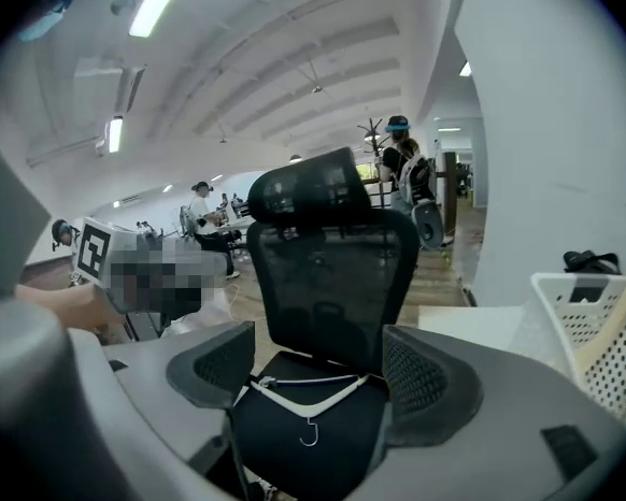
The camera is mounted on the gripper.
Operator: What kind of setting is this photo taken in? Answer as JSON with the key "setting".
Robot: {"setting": "large indoor workspace"}
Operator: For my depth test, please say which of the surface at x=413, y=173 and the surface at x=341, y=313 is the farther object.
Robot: surface at x=413, y=173
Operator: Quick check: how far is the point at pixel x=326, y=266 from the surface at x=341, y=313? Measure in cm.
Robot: 14.5
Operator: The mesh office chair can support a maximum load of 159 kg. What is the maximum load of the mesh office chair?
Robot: The mesh office chair can support a maximum load of 159 kg.
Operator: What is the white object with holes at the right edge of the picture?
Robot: It is a white plastic basket.
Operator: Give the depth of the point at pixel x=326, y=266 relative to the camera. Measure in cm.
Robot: 44.5
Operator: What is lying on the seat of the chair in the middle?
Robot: A clothes hanger is lying on the seat of the chair.
